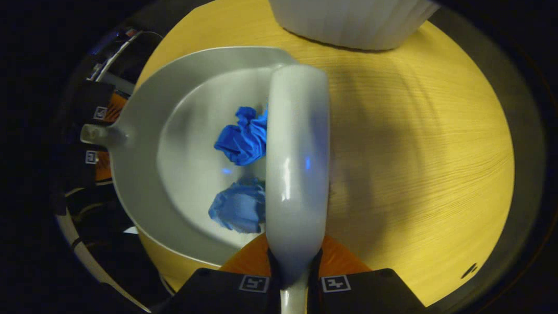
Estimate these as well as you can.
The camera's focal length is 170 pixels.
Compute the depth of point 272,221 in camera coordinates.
9.5 centimeters
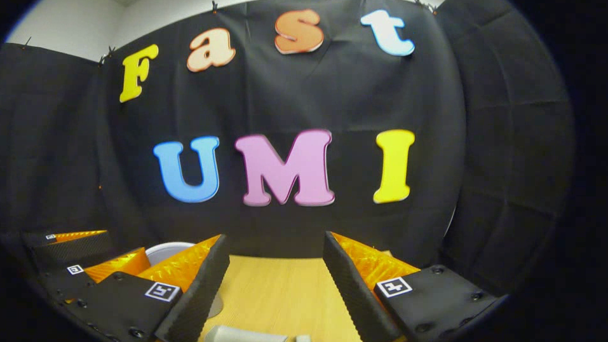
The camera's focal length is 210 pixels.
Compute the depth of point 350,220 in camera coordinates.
60.2 centimeters
